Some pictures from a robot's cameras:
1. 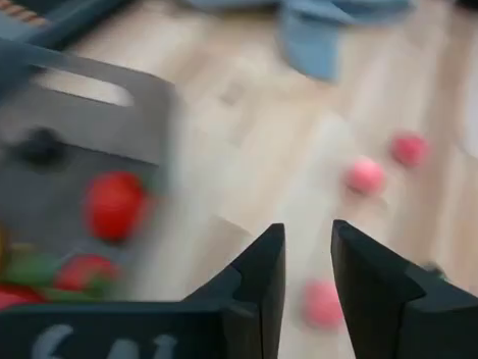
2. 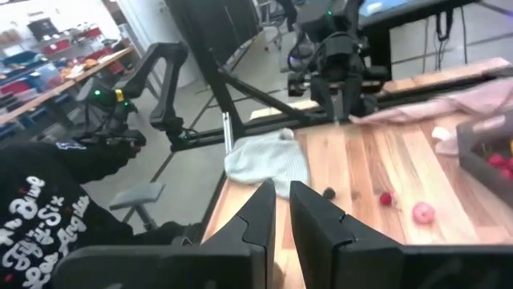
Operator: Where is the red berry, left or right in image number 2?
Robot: right
